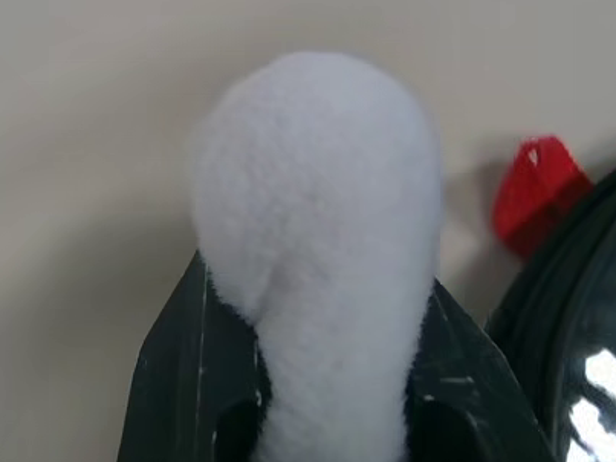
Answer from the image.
Depth-wise, which is further back, the point at (175, 302) or the point at (544, 355)?
the point at (544, 355)
how far away is the point at (337, 329) from the camera in this shot
about 6 cm
Please report the distance between the lens and the point at (575, 214).
about 13 cm
Work out how far the point at (337, 329) is from the point at (304, 78).
about 3 cm
Please report the distance between the lens and the point at (352, 404).
about 6 cm
How far is the point at (211, 364) from me, looking through this camera?
about 6 cm
What depth does the camera see the point at (304, 78) at?
about 7 cm
